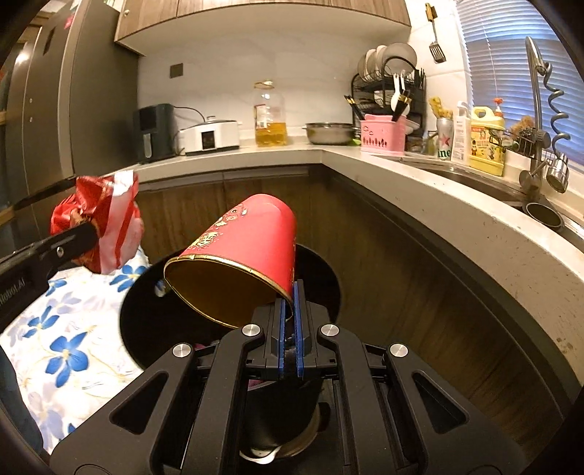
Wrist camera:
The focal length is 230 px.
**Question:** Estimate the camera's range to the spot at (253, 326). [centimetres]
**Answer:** 8.1 cm

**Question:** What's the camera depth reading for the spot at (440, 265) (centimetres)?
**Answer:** 23.3 cm

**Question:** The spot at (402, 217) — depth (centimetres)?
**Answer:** 32.3 cm

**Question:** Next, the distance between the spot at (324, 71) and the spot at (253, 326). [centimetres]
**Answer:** 139.8 cm

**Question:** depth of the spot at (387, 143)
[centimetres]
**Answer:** 60.5 cm

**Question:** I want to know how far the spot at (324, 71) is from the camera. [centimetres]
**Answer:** 104.8 cm

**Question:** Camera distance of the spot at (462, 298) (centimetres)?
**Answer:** 18.7 cm

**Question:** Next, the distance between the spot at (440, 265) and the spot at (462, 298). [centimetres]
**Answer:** 5.6 cm

